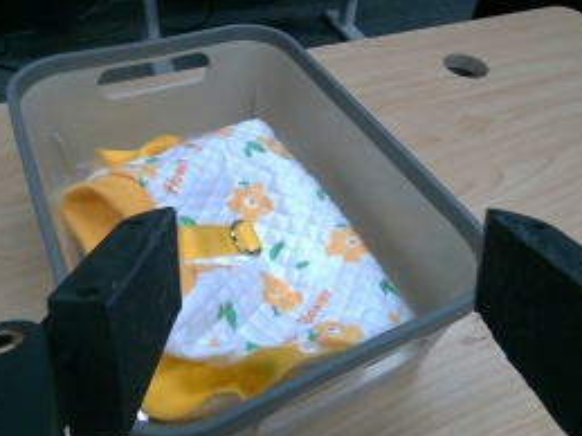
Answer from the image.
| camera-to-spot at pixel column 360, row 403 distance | 270mm |
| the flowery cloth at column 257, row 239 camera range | 303mm |
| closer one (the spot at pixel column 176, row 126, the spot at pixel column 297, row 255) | The spot at pixel column 297, row 255 |
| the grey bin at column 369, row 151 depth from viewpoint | 306mm |
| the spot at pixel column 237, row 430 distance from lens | 179mm |
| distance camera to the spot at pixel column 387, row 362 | 230mm |
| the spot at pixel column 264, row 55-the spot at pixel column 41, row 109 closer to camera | The spot at pixel column 41, row 109 |
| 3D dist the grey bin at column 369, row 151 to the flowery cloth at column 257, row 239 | 89mm |
